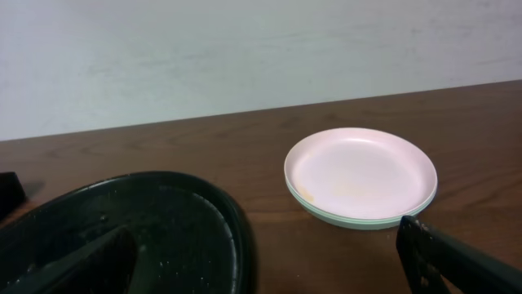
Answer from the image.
Would you say the round tray at pixel [163, 213] is less than 600 mm from the gripper's fingertips? -> Yes
